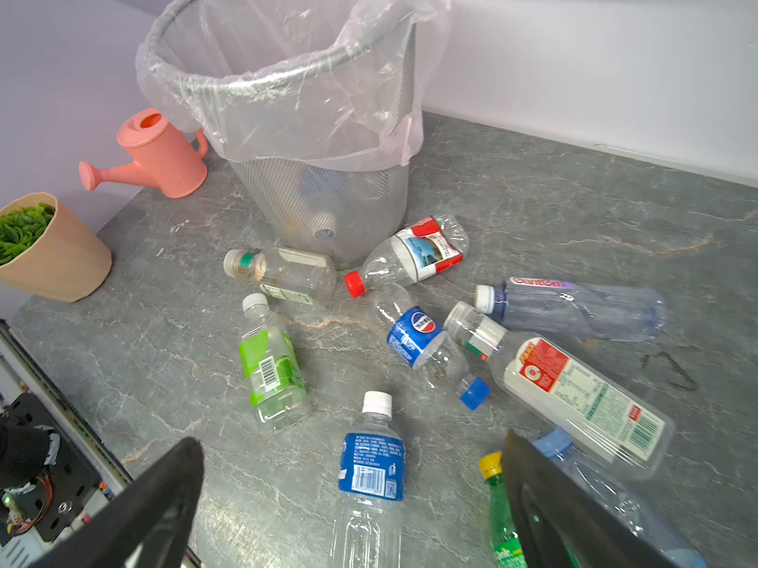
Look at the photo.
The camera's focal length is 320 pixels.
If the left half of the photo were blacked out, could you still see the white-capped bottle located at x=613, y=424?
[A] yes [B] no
A
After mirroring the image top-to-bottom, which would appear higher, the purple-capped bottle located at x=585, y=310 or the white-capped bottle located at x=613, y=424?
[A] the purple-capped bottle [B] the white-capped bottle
B
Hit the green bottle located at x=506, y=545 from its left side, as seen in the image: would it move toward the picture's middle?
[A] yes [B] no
B
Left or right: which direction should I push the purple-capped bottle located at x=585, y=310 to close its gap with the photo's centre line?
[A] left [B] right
A
